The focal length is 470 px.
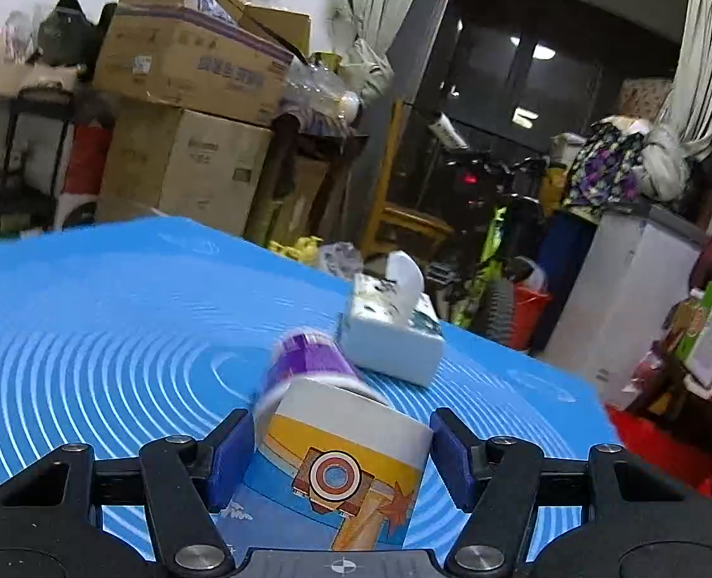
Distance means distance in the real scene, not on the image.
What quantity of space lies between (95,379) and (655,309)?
147.0 cm

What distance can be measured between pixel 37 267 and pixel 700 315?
1269 millimetres

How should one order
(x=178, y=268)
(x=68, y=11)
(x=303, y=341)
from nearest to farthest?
(x=303, y=341) → (x=178, y=268) → (x=68, y=11)

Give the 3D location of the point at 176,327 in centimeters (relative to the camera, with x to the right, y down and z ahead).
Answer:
(-14.9, 3.1, 37.5)

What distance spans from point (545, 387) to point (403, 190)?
104.51 inches

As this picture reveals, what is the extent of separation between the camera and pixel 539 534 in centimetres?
26.2

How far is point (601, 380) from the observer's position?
1362 mm

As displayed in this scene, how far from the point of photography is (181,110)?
0.978 m

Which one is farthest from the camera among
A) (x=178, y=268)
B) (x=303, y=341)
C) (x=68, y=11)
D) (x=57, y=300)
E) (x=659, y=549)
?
(x=68, y=11)

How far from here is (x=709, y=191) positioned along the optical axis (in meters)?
1.663

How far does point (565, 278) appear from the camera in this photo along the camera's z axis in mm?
2066

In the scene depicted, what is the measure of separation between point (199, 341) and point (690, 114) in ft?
7.009

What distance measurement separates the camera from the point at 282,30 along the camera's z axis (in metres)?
1.251

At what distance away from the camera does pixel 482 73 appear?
2956mm

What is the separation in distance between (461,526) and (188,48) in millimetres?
1041

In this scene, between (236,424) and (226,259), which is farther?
(226,259)

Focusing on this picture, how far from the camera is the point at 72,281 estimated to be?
1.248 feet

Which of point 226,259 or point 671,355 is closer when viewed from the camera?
point 226,259

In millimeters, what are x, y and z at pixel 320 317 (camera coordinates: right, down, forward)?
(-38, 31, 508)

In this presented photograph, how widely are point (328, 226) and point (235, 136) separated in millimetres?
1028

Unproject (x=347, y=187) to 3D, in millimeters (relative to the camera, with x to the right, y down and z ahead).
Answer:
(-39, -479, 2213)

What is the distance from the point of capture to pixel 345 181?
213.6 centimetres

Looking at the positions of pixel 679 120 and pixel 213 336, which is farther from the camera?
pixel 679 120
